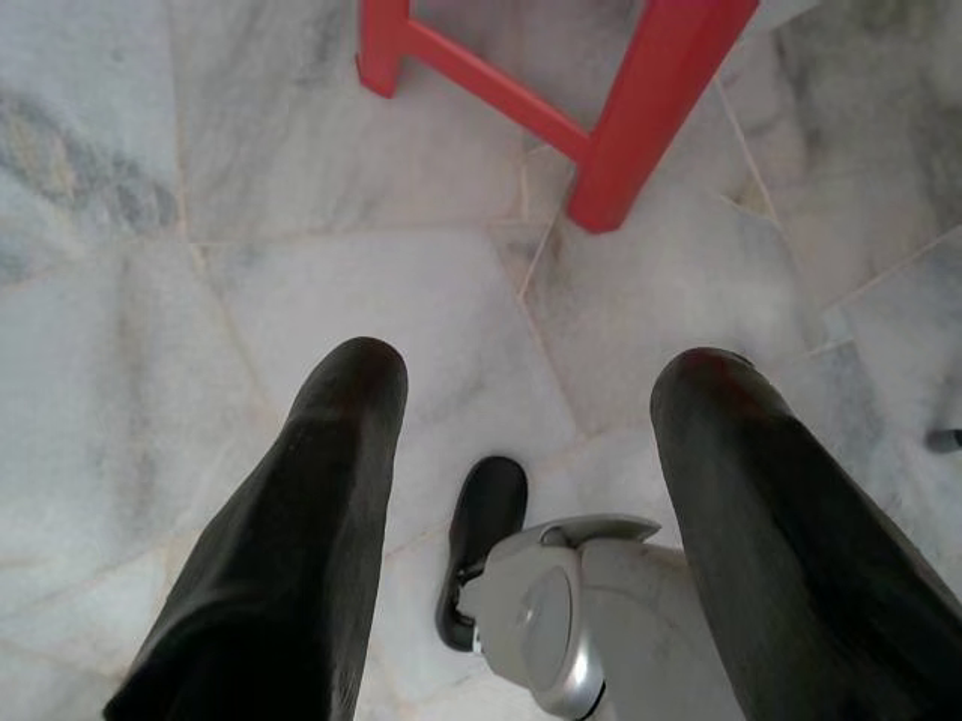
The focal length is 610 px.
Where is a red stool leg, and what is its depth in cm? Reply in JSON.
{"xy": [683, 41], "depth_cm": 39.3}
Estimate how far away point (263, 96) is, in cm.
66.9
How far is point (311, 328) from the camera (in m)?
0.650
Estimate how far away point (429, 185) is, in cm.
67.5
